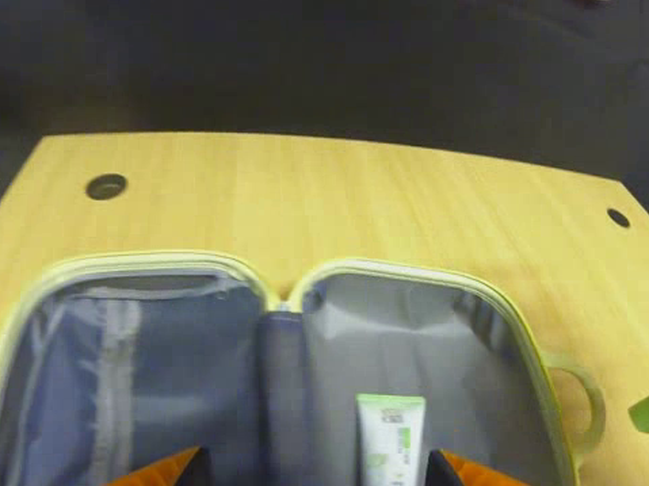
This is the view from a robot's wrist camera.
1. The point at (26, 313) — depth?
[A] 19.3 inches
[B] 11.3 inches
B
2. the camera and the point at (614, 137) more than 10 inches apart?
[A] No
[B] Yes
B
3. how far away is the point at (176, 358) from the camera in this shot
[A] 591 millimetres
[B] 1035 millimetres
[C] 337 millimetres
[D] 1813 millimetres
C
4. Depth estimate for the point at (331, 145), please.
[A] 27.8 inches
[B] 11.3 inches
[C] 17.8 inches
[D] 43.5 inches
A
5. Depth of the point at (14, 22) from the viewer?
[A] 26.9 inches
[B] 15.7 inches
B
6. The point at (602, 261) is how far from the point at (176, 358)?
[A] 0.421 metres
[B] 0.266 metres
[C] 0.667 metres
C
